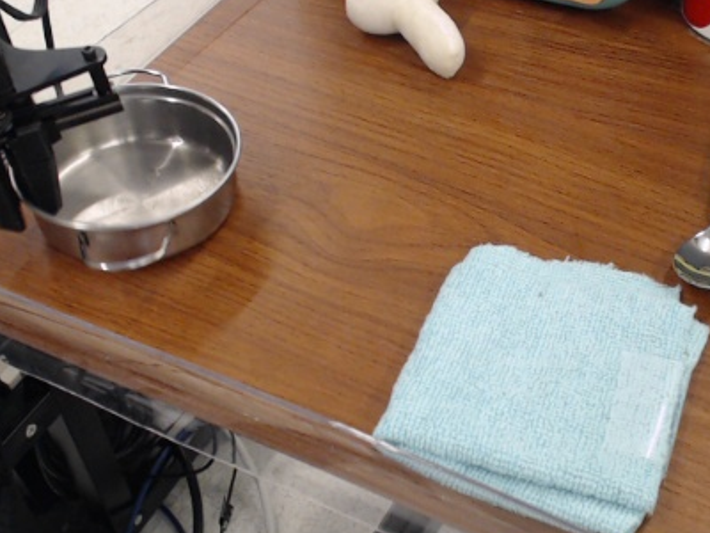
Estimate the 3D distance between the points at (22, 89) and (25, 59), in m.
0.02
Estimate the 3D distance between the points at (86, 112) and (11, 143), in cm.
3.2
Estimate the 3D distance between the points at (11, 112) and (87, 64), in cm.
4.0
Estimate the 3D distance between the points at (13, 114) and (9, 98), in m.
0.02
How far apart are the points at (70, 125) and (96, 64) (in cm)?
3.1
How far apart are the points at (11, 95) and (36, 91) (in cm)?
0.9
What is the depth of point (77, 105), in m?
0.45
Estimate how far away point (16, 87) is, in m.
0.43
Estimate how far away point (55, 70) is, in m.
0.43
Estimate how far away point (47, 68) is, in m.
0.44
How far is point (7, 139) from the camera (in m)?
0.44
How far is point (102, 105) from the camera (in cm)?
45.4
